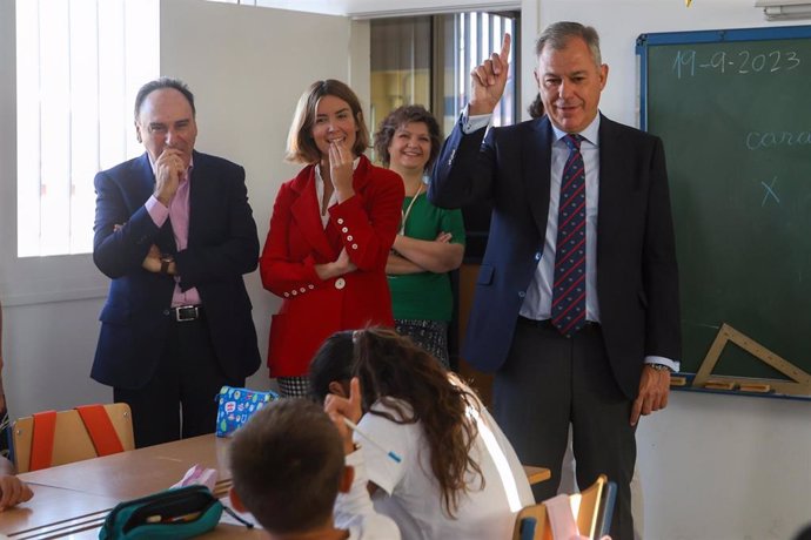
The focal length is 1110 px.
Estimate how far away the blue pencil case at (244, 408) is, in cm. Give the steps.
Edge pixels: (217, 397), (278, 397)
Actual span ≈ 17.4 cm
Apparent span = 278 − 217 = 61 px
Depth = focal length × actual span / apparent span = 1110 × 17.4 / 61 = 316.6 cm
